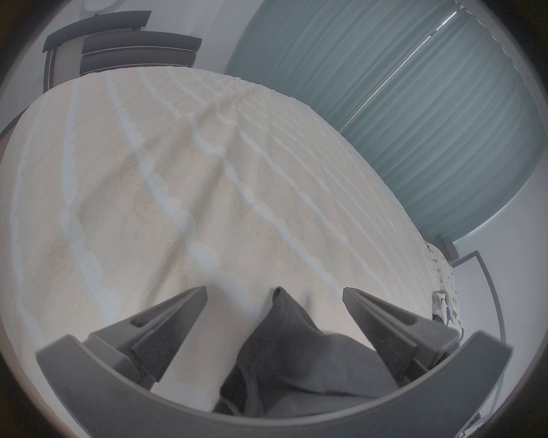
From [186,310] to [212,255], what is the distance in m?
0.045

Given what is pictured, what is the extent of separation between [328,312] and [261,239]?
0.102 meters

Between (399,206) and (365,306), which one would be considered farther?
(399,206)

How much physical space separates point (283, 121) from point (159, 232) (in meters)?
0.402

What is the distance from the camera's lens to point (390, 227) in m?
0.396

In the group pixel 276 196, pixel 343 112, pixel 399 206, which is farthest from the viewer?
pixel 343 112

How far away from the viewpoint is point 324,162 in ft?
1.120

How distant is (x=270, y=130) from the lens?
0.919 feet

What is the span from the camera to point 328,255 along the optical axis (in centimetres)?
17.5

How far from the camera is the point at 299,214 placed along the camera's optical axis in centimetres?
18.5

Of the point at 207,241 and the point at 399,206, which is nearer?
the point at 207,241

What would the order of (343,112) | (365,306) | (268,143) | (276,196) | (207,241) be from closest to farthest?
(365,306) → (207,241) → (276,196) → (268,143) → (343,112)

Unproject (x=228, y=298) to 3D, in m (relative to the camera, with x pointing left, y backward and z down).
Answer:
(0.031, -0.094, 0.056)

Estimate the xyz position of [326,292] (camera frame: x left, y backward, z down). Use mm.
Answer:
(-57, -143, 79)

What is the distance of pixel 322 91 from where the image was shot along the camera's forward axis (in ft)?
3.549

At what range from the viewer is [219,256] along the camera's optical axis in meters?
0.107

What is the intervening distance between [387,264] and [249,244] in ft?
0.979

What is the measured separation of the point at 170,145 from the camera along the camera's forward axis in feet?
0.409

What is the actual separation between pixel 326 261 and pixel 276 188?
10.9 centimetres

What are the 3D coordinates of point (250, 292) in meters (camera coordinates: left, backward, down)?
(0.017, -0.105, 0.056)

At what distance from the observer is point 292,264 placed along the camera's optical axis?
140 millimetres

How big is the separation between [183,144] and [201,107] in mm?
94

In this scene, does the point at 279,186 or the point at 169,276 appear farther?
the point at 279,186
